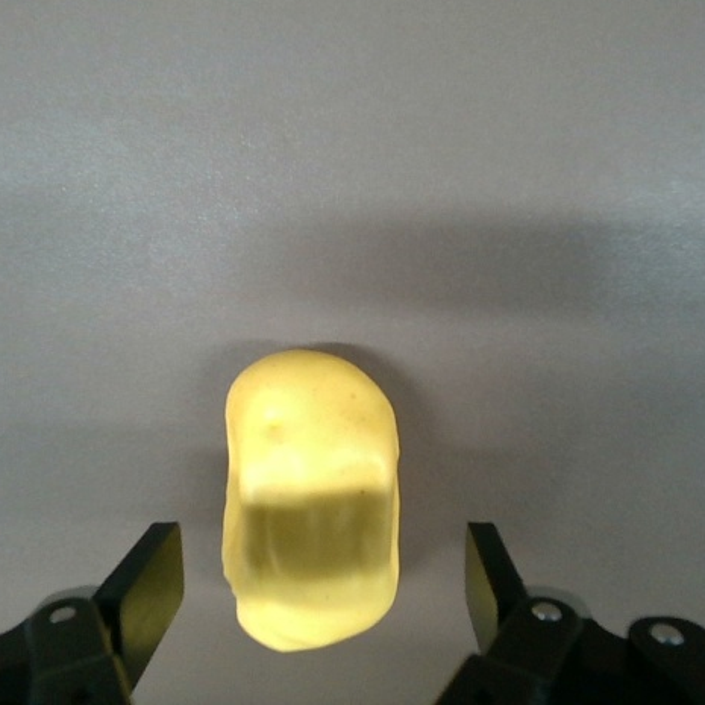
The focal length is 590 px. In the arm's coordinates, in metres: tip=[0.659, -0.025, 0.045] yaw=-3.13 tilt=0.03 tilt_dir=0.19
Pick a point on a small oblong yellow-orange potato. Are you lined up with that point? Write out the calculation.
Small oblong yellow-orange potato: pixel (311, 560)
Spot straight below the gripper: (324, 569)
Gap right in the image: about -0.003 m
Gap up in the image: about 0.006 m
Image right, in the arm's axes = (cos(yaw), sin(yaw)) = (cos(-3.13), sin(-3.13)) = (-1.000, -0.012)
Image up, in the arm's axes = (-sin(yaw), cos(yaw)) = (0.012, -1.000)
Move = gap right * image right + gap up * image up = -0.003 * (-1.000, -0.012) + 0.006 * (0.012, -1.000) = (0.003, -0.006) m
Target = tip + move = (0.659, -0.025) + (0.003, -0.006) = (0.662, -0.031) m
Length of the move = sqrt(0.003^2 + (-0.006)^2) = 0.007 m
Lined up (within 0.02 m)? 0.007 < 0.02, so yes
